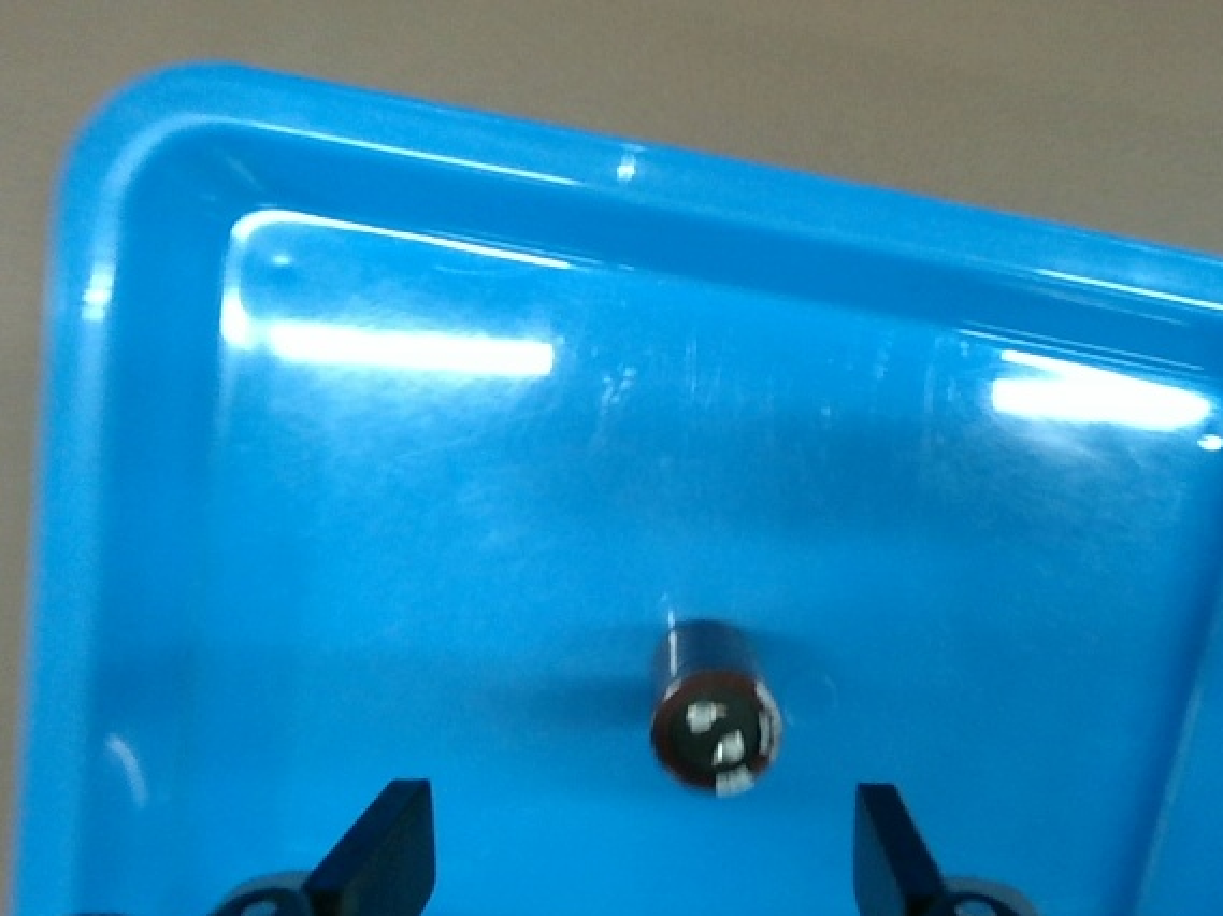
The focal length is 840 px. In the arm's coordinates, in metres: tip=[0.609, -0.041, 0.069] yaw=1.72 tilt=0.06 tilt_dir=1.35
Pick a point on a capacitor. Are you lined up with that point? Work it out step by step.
Capacitor: at (714, 730)
Spot straight below the gripper: (644, 718)
Gap right in the picture: about 0.016 m
Gap up in the picture: about 0.013 m
Picture right, in the arm's axes = (cos(yaw), sin(yaw)) = (cos(1.72), sin(1.72)) = (-0.149, 0.989)
Picture up, in the arm's axes = (-sin(yaw), cos(yaw)) = (-0.989, -0.149)
Move = gap right * picture right + gap up * picture up = 0.016 * (-0.149, 0.989) + 0.013 * (-0.989, -0.149) = (-0.015, 0.014) m
Target = tip + move = (0.609, -0.041) + (-0.015, 0.014) = (0.594, -0.027) m
Distance to move = sqrt((-0.015)^2 + 0.014^2) = 0.021 m
Lined up (within 0.02 m)? 0.021 >= 0.02, so no
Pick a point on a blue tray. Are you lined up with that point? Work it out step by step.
Blue tray: at (437, 398)
Spot straight below the gripper: (644, 718)
Gap right in the picture: about -0.052 m
Gap up in the picture: about 0.090 m
Picture right, in the arm's axes = (cos(yaw), sin(yaw)) = (cos(1.72), sin(1.72)) = (-0.149, 0.989)
Picture up, in the arm's axes = (-sin(yaw), cos(yaw)) = (-0.989, -0.149)
Move = gap right * picture right + gap up * picture up = -0.052 * (-0.149, 0.989) + 0.090 * (-0.989, -0.149) = (-0.081, -0.065) m
Target = tip + move = (0.609, -0.041) + (-0.081, -0.065) = (0.528, -0.106) m
Distance to move = sqrt((-0.081)^2 + (-0.065)^2) = 0.104 m
Lined up (within 0.02 m)? 0.104 >= 0.02, so no
